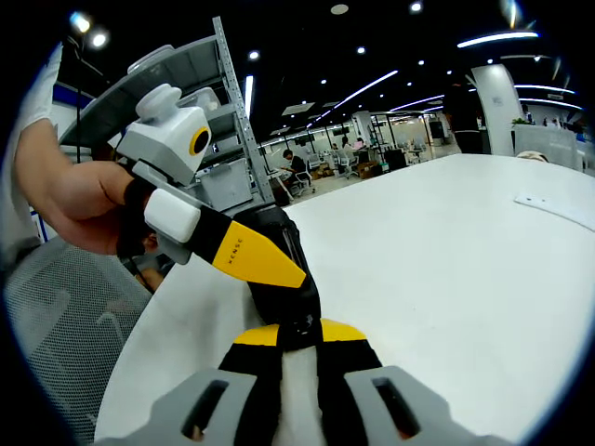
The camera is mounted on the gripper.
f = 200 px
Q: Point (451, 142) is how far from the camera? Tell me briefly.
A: Close to 3.862 metres.
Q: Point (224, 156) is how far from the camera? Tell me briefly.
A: Close to 1.965 metres.
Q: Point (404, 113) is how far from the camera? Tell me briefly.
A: Close to 4.262 metres.
